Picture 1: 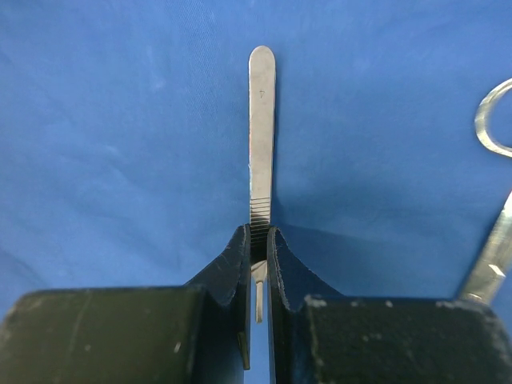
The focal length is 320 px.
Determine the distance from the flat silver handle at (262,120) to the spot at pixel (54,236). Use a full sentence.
The Euclidean distance from the flat silver handle at (262,120) to the spot at pixel (54,236) measures 16.2 centimetres.
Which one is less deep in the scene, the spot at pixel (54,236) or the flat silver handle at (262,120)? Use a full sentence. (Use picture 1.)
Comparing how far the spot at pixel (54,236) and the flat silver handle at (262,120) are from the camera, the nearer is the flat silver handle at (262,120).
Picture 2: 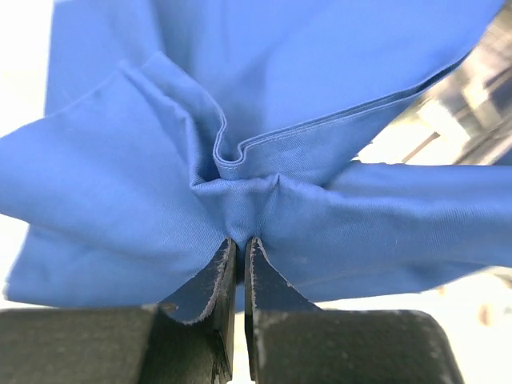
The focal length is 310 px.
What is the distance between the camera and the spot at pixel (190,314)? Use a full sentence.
In this image, the depth of the spot at pixel (190,314) is roughly 7.1 centimetres.
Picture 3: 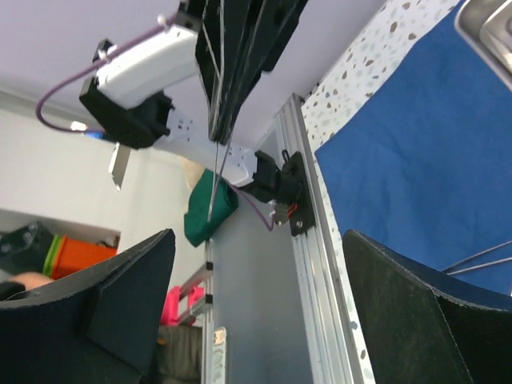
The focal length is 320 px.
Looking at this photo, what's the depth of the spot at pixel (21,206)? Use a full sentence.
In this image, the depth of the spot at pixel (21,206) is roughly 202.3 centimetres.
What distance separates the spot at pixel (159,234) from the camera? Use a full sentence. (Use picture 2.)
The estimated depth of the spot at pixel (159,234) from the camera is 17.5 centimetres.
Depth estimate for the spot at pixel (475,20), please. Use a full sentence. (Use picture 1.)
From the look of it, the spot at pixel (475,20) is 10.7 centimetres from the camera.
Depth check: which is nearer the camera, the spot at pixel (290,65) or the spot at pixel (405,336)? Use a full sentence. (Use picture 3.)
Between the spot at pixel (405,336) and the spot at pixel (290,65), the nearer to the camera turns out to be the spot at pixel (405,336).
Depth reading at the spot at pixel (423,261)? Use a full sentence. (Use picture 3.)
From the look of it, the spot at pixel (423,261) is 40.2 centimetres from the camera.
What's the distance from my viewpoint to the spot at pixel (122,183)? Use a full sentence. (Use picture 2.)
The distance from the camera to the spot at pixel (122,183) is 18.3 centimetres.
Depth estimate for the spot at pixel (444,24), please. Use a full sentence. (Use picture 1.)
The range from the camera to the spot at pixel (444,24) is 10.9 centimetres.
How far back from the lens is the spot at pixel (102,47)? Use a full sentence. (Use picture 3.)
The camera is separated from the spot at pixel (102,47) by 40.4 centimetres.
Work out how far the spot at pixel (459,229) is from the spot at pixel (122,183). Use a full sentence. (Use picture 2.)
The distance of the spot at pixel (459,229) from the spot at pixel (122,183) is about 20.1 centimetres.
